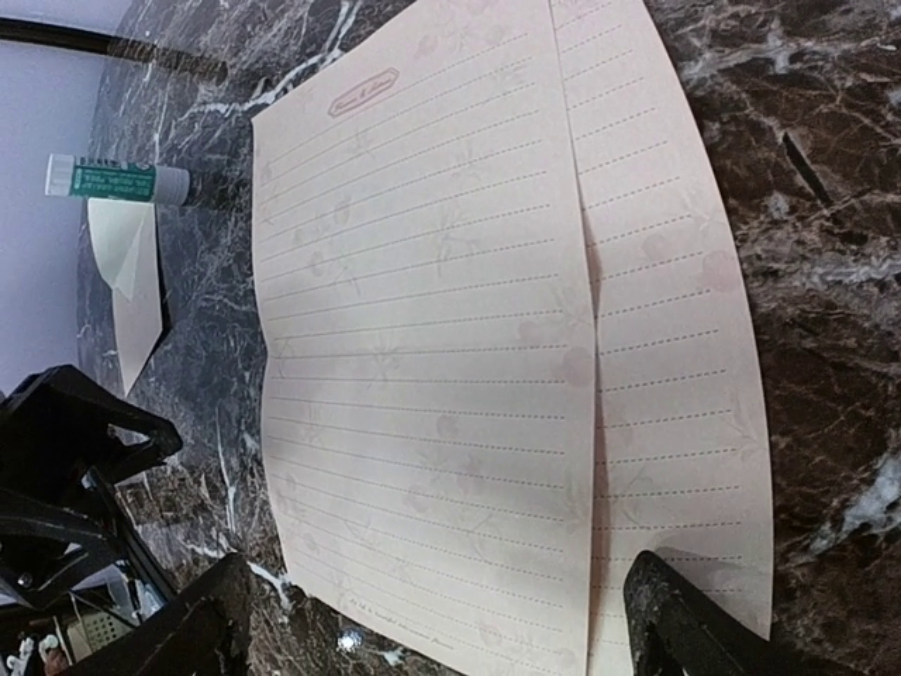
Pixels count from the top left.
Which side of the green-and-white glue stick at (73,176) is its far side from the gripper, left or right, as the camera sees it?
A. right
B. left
B. left
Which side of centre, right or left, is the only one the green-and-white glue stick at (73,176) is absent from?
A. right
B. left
A. right
